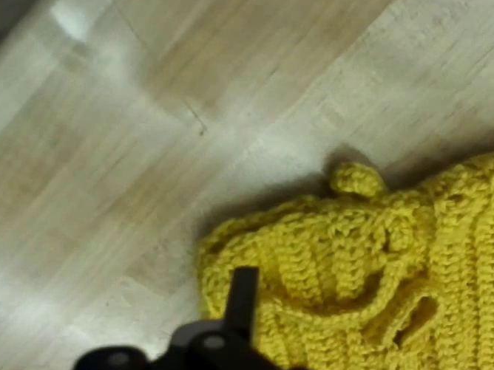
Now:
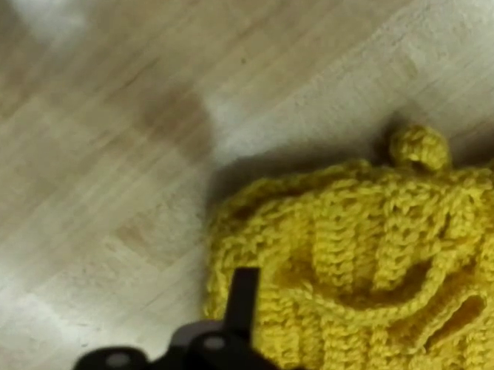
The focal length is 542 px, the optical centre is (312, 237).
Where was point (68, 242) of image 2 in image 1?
[92, 283]
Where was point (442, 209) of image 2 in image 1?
[378, 228]
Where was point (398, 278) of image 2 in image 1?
[358, 287]
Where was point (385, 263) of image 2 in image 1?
[342, 276]
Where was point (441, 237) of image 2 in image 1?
[385, 250]
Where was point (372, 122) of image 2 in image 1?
[315, 164]
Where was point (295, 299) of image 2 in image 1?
[274, 312]
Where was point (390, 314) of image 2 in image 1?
[354, 318]
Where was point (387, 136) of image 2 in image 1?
[329, 174]
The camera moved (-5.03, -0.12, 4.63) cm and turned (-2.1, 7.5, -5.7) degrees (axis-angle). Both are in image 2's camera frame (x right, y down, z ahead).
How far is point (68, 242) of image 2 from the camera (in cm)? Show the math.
In image 1: (92, 283)
Lens distortion: small
With the camera's turn undone = (92, 283) rotated by (2.1, -7.5, 5.7) degrees = (2, 238)
Disparity in x = 2 - 68 = -66 px
Pixels from centre = 2 - 312 = -310 px
Depth = (focal length * move right - pixels from centre * move ahead) / disparity = (542 * (-5.03) - (-310) * 4.63) / (-66) = (-2726.26 - (-1435.3)) / (-66) = -1290.96 / (-66) = 19.6 cm
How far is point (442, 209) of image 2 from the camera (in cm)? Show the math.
In image 1: (378, 228)
Lens distortion: small
With the camera's turn undone = (378, 228) rotated by (2.1, -7.5, 5.7) degrees = (308, 211)
Disparity in x = 308 - 442 = -134 px
Pixels from centre = 308 - 312 = -4 px
Depth = (focal length * move right - pixels from centre * move ahead) / disparity = (542 * (-5.03) - (-4) * 4.63) / (-134) = (-2726.26 - (-18.52)) / (-134) = -2707.74 / (-134) = 20.2 cm
